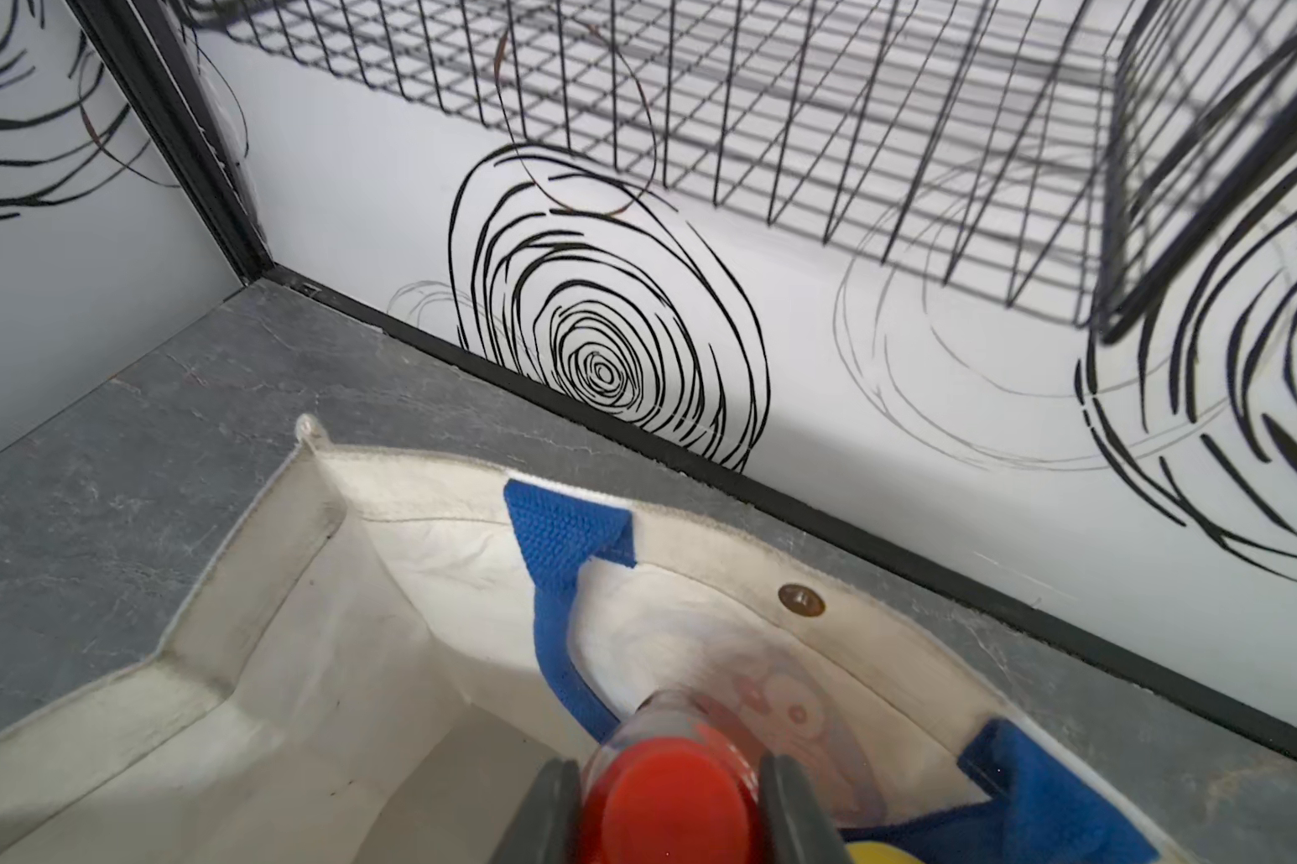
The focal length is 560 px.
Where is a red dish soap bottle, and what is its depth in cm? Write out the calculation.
Position in the image: (668, 850)
Opposite edges: (580, 829), (762, 832)
Apparent size = sqrt((762 - 580)**2 + (832 - 829)**2) = 182 px
Real size ~ 2.6 cm
Distance from the camera = focal length * real size / apparent size = 560 * 2.6 / 182 = 8.0 cm
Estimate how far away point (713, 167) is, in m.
0.339
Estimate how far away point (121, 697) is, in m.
0.132
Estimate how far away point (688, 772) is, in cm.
8.2
